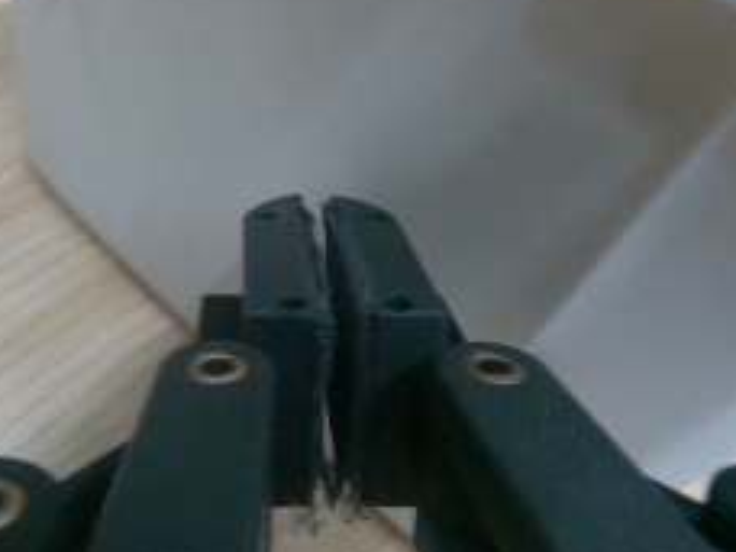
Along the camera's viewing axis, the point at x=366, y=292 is 81 mm out.
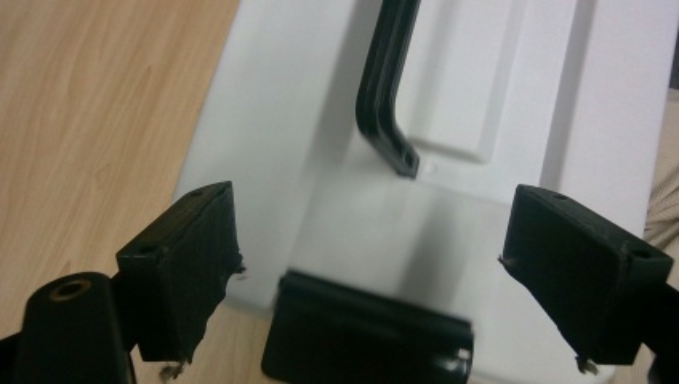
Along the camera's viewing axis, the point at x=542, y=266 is 86 mm out.
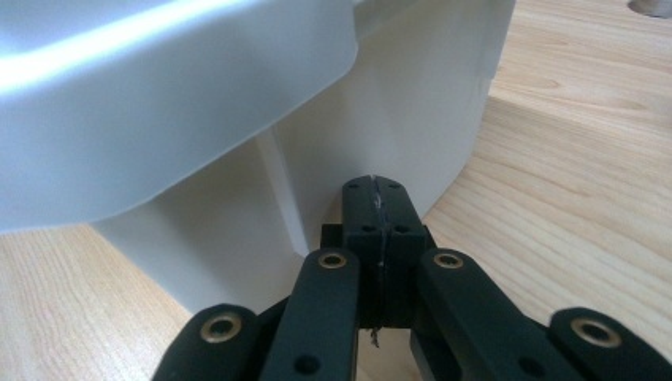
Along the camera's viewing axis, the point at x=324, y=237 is 90 mm out.
